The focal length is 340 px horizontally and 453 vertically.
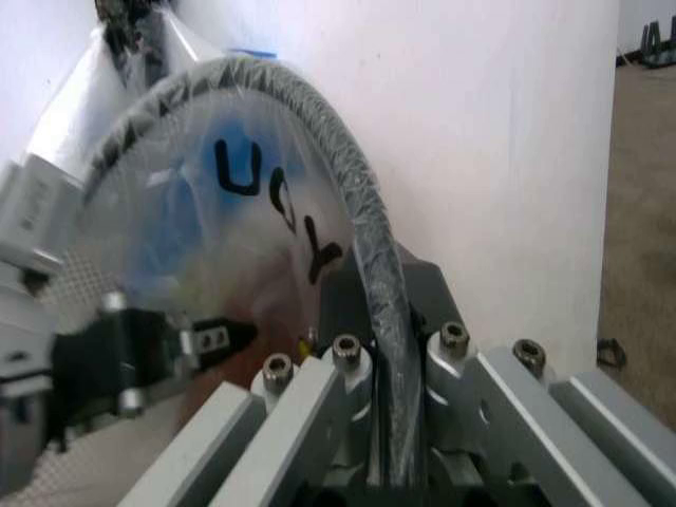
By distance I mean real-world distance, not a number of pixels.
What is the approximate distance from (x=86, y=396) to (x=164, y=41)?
0.288 metres

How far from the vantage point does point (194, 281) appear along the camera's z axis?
0.200 m

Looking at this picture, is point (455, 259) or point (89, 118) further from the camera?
point (455, 259)

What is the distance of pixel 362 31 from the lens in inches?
14.67

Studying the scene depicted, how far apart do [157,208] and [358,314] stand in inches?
5.38

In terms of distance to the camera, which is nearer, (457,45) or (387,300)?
(387,300)

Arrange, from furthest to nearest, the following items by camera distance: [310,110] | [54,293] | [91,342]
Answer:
1. [54,293]
2. [91,342]
3. [310,110]

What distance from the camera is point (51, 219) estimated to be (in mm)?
153

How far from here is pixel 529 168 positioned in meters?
0.422

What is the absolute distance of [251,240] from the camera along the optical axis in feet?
0.601

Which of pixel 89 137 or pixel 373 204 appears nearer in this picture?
pixel 373 204

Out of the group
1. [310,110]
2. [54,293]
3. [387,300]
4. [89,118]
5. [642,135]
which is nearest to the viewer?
[387,300]

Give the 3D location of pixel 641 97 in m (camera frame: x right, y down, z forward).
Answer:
(1.549, -0.600, 1.710)

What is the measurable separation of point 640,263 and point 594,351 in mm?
478

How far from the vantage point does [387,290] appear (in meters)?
0.094

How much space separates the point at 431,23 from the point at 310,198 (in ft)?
0.997

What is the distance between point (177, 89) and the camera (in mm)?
152

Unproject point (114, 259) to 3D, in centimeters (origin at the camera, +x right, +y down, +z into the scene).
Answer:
(-12.2, 0.1, 19.1)

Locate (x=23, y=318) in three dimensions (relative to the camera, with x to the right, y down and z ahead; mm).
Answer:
(-124, 18, 136)

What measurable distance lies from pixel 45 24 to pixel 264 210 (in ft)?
1.224

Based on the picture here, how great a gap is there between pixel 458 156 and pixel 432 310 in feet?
1.172

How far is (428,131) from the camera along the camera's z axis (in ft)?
1.331

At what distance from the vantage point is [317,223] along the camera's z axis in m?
0.155
